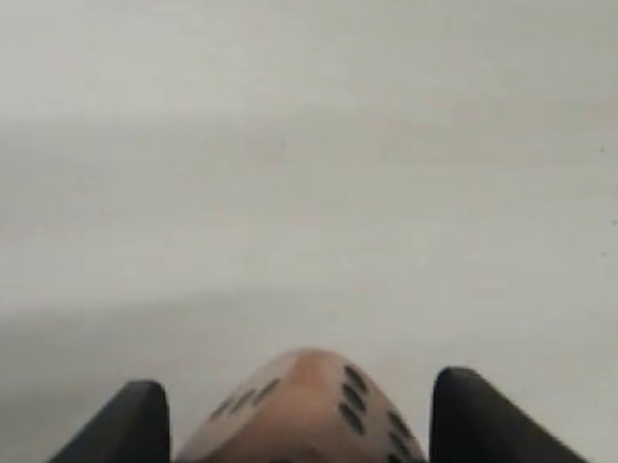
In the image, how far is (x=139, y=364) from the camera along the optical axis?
0.211 meters

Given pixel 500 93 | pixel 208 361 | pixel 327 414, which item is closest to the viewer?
pixel 327 414

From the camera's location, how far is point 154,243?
0.688 ft

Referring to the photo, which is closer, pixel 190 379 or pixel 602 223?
pixel 190 379

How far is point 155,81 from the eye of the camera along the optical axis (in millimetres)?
206

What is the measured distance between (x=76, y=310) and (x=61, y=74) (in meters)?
0.058

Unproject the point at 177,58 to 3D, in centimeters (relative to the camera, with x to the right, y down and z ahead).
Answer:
(-3.4, -4.5, 20.8)

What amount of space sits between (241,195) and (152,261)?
0.031 meters

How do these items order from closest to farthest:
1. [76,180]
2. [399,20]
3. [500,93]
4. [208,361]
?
[76,180] < [208,361] < [399,20] < [500,93]

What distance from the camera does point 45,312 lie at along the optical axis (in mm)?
198

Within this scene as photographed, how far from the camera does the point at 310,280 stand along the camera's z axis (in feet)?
0.769

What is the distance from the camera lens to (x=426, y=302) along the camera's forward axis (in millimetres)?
256

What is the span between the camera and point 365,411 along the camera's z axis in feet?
0.360

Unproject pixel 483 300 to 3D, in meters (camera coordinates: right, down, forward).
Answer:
(0.057, 0.023, 0.267)

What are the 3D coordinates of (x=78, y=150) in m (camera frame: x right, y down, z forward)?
(-0.057, -0.020, 0.198)

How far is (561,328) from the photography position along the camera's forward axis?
28.6 cm

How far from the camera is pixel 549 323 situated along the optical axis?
0.928 feet

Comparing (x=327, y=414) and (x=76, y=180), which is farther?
(x=76, y=180)

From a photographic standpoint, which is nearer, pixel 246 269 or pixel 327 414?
pixel 327 414

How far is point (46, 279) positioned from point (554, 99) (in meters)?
0.174

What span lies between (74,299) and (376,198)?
93 mm

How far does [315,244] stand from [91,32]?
8.4cm

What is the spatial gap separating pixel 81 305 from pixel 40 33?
0.219 ft
